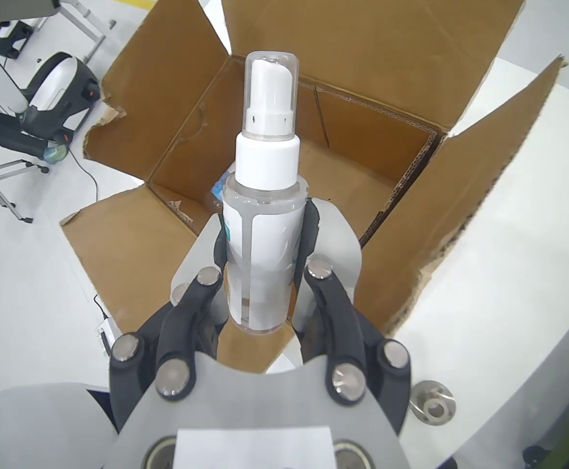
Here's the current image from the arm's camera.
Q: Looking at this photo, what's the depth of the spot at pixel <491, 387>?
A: 12.1 inches
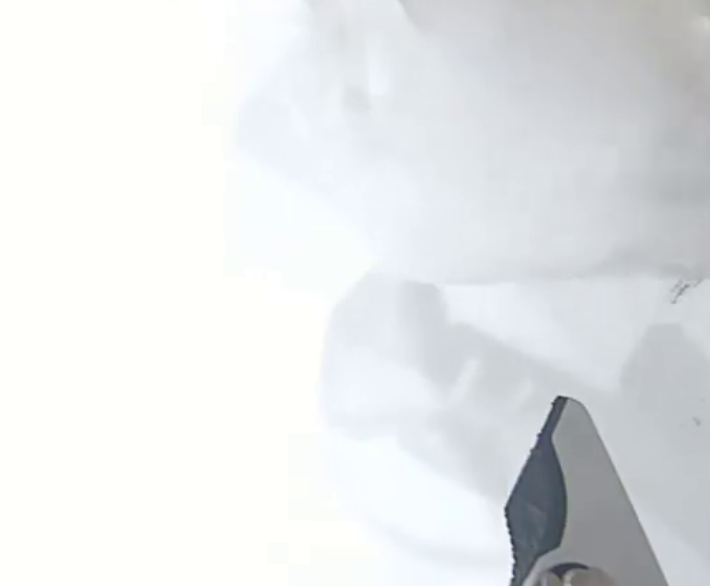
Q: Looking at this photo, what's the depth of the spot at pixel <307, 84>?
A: 9.2 inches
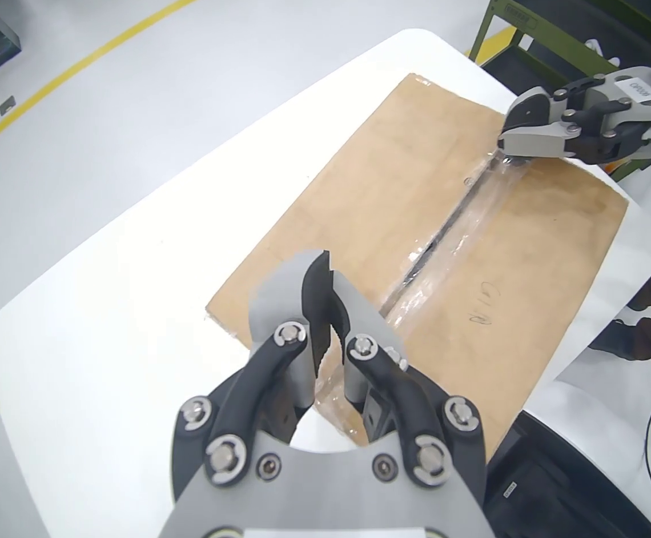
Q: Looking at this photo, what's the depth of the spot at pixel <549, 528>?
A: 19.7 inches
